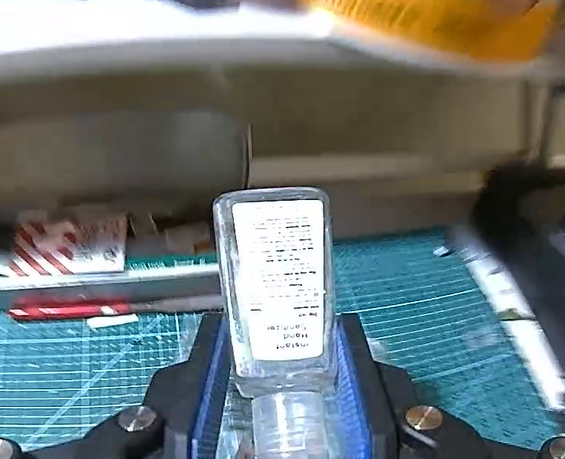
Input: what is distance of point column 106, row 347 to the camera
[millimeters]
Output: Looks like 224 millimeters.
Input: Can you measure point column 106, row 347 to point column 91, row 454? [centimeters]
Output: 16.3 centimeters or so.
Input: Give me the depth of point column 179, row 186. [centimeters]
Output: Depth: 29.1 centimeters.
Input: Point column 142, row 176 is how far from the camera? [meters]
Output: The depth is 0.283 meters.
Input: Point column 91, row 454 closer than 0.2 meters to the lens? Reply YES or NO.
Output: YES
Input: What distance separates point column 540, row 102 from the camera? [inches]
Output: Approximately 13.7 inches.
